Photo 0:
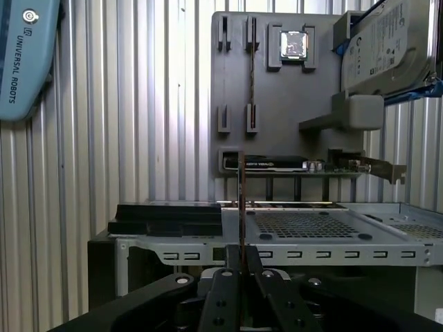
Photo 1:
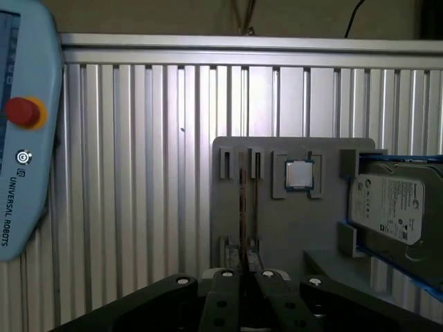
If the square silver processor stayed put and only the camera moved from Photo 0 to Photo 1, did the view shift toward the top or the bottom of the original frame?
the top
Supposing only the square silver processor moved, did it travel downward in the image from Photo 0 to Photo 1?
yes
